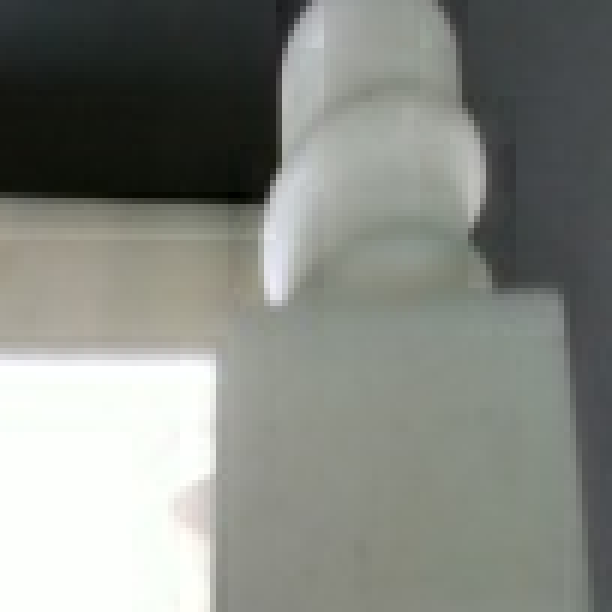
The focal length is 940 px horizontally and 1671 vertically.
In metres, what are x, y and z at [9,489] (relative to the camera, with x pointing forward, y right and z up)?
(0.181, -0.056, -0.020)

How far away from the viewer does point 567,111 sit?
0.173 m

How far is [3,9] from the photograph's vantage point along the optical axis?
161 mm

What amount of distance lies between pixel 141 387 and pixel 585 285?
0.088m

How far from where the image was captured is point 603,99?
0.568ft

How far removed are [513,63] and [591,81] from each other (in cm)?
1.5

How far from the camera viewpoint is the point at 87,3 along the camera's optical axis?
0.162 metres

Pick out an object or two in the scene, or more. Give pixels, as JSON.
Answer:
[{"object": "leg", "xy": [399, 513]}]

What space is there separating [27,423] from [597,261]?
10.9 centimetres

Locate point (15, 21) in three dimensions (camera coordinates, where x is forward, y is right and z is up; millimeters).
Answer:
(162, -48, 27)

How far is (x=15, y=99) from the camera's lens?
165mm

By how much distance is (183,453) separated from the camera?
0.182m

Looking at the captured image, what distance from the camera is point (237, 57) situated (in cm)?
16.6

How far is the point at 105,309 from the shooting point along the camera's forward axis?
151 mm
